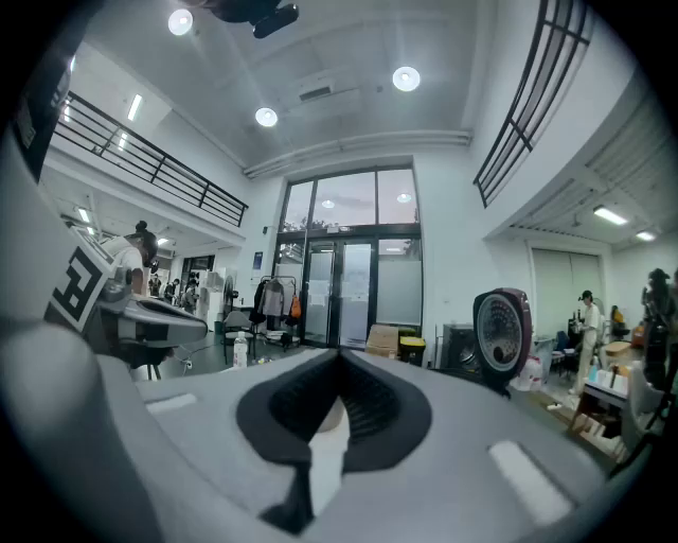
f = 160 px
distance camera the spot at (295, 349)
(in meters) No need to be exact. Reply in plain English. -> Around 3.0 meters.
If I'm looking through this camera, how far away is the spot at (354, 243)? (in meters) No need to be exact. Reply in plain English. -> Around 3.4 meters.
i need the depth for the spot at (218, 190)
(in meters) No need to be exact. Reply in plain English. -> Somewhere near 3.3 meters.
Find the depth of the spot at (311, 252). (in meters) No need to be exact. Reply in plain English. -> Approximately 3.7 meters.
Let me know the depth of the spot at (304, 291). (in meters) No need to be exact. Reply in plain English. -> Roughly 3.6 meters.
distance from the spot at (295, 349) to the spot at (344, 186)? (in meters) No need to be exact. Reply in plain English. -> About 4.0 meters.
